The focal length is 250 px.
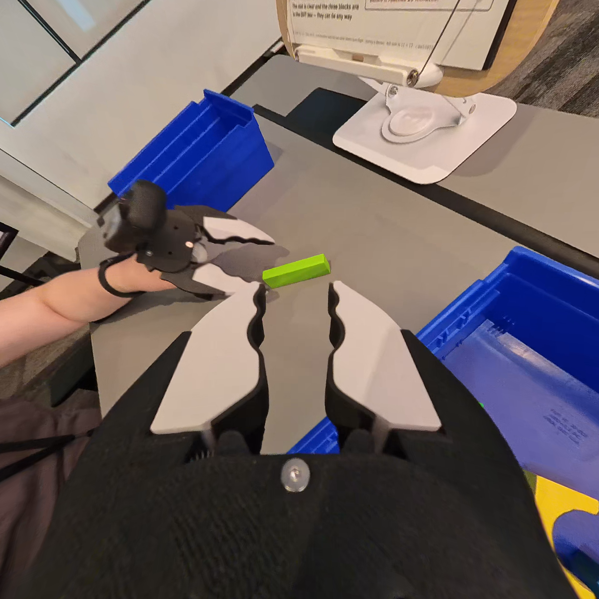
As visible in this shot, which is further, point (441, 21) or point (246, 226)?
point (246, 226)

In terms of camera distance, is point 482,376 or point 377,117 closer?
point 482,376

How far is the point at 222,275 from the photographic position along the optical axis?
0.30 metres

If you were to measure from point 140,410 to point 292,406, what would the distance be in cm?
24.8

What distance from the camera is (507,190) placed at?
297 mm

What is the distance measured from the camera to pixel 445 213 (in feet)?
1.03

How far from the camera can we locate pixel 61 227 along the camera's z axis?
224.8cm

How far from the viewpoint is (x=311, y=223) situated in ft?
1.29

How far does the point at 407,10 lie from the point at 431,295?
262 millimetres

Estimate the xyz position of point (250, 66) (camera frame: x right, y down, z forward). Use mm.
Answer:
(-485, -2287, 2464)

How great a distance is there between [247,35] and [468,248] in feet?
10.47

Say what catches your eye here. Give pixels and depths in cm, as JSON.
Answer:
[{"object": "green block", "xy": [297, 270], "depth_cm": 33.6}, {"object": "grey desk", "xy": [373, 233], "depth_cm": 34.4}]

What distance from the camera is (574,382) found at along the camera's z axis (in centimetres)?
20.8

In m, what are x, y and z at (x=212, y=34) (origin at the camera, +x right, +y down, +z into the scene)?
(-0.752, -2.305, 2.183)

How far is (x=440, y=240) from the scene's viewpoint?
30.4 cm

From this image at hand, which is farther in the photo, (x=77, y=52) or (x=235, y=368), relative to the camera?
(x=77, y=52)

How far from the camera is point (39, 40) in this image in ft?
5.76

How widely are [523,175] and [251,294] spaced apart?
1.211 feet
